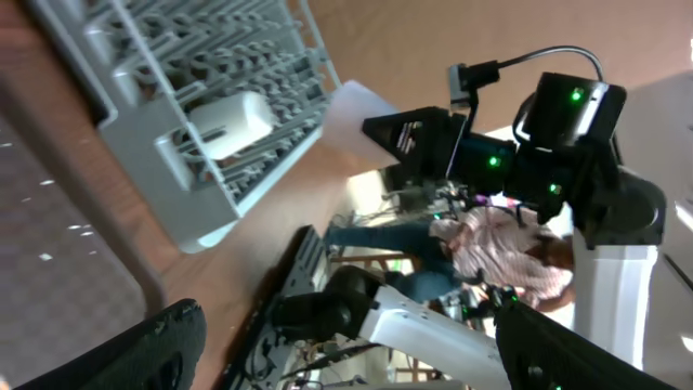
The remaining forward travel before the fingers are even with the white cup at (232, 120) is 34 cm.
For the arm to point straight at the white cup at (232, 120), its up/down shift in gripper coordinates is 3 cm down.
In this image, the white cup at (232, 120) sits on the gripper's left.
